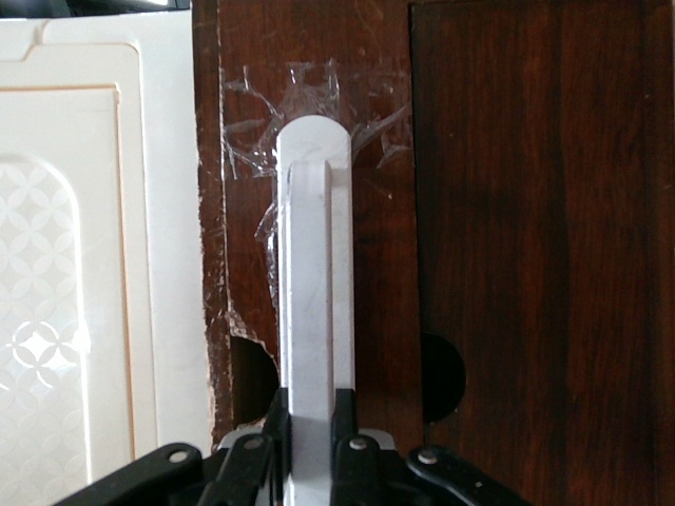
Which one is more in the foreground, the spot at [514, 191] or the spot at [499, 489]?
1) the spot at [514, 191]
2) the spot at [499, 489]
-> 2) the spot at [499, 489]
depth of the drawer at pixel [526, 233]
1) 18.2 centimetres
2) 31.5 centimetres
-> 1) 18.2 centimetres
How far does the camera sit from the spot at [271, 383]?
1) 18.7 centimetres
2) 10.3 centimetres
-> 1) 18.7 centimetres
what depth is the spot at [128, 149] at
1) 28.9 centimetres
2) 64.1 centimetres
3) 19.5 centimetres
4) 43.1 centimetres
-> 3) 19.5 centimetres
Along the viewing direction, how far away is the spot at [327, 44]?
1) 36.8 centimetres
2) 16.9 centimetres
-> 2) 16.9 centimetres
